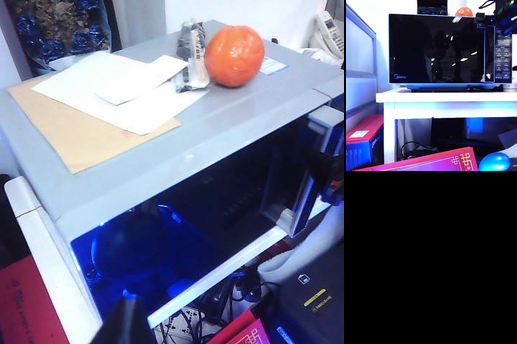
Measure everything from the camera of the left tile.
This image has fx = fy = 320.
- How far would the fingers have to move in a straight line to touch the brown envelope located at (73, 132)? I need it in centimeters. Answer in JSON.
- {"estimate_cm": 32.4}
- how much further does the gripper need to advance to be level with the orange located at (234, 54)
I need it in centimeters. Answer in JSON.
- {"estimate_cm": 35.8}
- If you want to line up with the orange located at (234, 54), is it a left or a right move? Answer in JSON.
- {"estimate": "right"}
